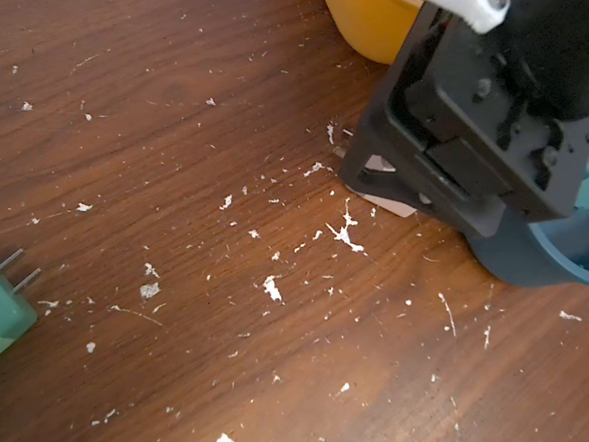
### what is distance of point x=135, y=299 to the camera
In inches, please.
8.9 inches

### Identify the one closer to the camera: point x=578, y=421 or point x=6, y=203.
point x=6, y=203

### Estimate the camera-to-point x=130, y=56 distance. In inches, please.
10.4 inches

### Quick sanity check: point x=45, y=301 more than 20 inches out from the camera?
no

